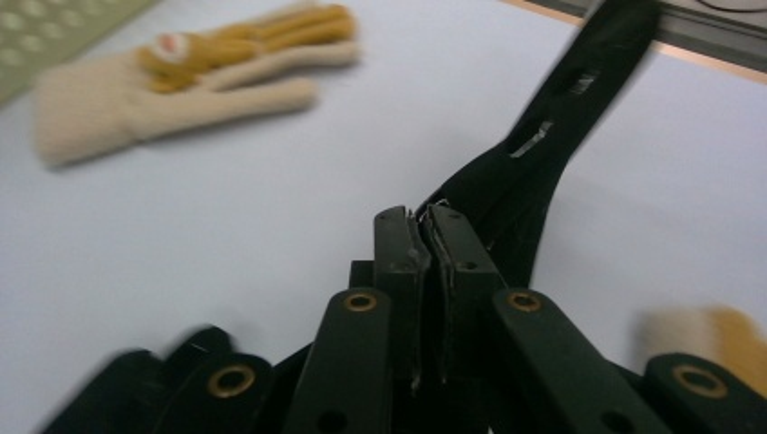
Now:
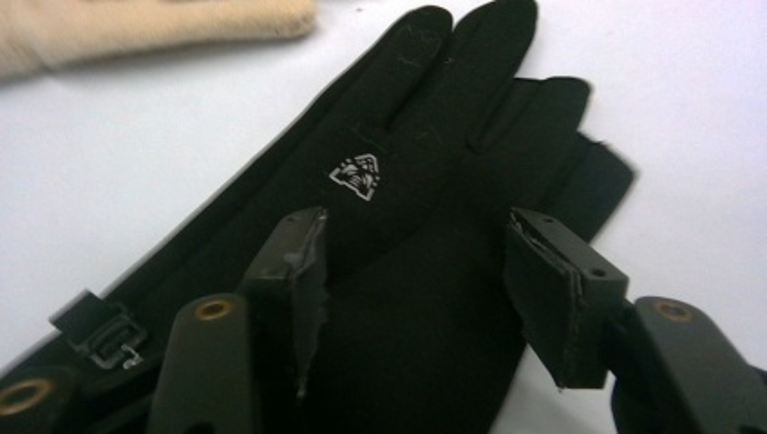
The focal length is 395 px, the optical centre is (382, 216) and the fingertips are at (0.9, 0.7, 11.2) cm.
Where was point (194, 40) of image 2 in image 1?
[237, 116]
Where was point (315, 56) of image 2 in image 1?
[317, 120]
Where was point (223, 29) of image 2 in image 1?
[255, 108]
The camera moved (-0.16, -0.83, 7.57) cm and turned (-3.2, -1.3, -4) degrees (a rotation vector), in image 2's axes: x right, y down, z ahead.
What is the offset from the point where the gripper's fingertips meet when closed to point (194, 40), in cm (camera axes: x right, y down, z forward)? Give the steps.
Match in image 1: (237, 116)
Lens distortion: small
Without the rotation = (237, 116) rotated by (3.2, 1.3, 4) degrees = (253, 83)
Shift in x = 253 - 194 = 59 px
Pixels from centre = 253 - 382 = -129 px
Depth = (focal length * move right - pixels from centre * move ahead) / shift = (395 * (-0.16) - (-129) * 7.57) / 59 = (-63.2 - (-976.53)) / 59 = 913.33 / 59 = 15.5 cm
Right of the camera ~ -7.5 cm
Down from the camera ~ -7.0 cm
From the fingertips = (right, down, depth) - fingertips = (-7.5, -7.0, 15.5) - (0.9, 0.7, 11.2) = (-8.4, -7.7, 4.3) cm
Would closing now pinch that exact spot? no
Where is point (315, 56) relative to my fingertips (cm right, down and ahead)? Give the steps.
Match in image 1: (317, 120)
Lens distortion: small
Without the rotation = (317, 120) rotated by (3.2, 1.3, 4) degrees = (333, 93)
Shift in y = 93 - 56 = 37 px
Pixels from centre = 93 - 216 = -123 px
Depth = (focal length * move down - pixels from centre * move ahead) / shift = (395 * (-0.83) - (-123) * 7.57) / 37 = (-327.85 - (-931.11)) / 37 = 603.26 / 37 = 16.3 cm
Right of the camera = (x - centre x) * depth / focal length = (315 - 382) * 16.3 / 395 = -2.8 cm
Down from the camera = (y - centre y) * depth / focal length = (56 - 216) * 16.3 / 395 = -6.6 cm
From the fingertips = (right, down, depth) - fingertips = (-2.8, -6.6, 16.3) - (0.9, 0.7, 11.2) = (-3.7, -7.3, 5.1) cm
Would closing now pinch that exact spot? no
